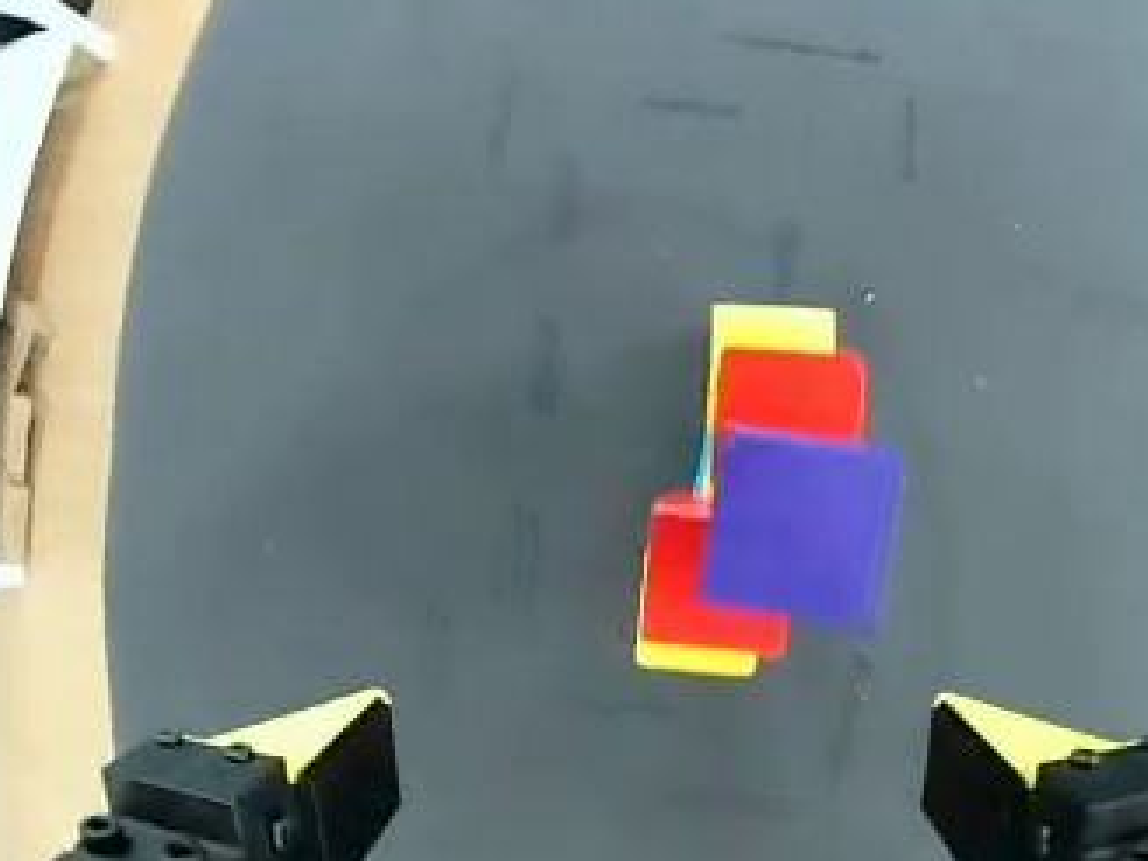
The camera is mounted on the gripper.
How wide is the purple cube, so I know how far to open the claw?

I'd estimate 3.0cm.

